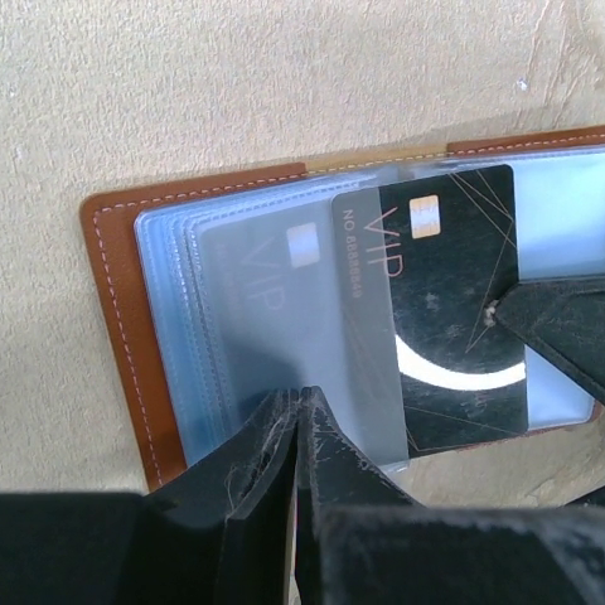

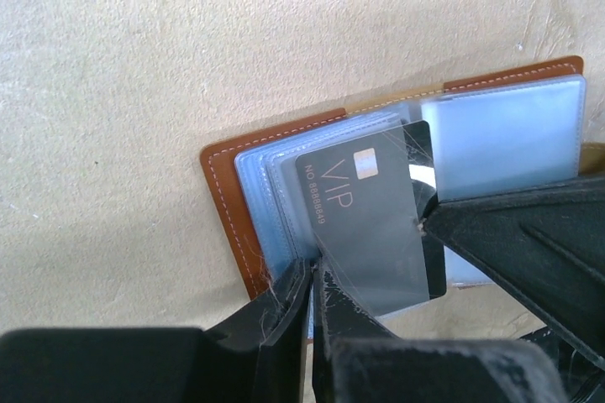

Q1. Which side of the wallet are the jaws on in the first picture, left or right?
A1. Right

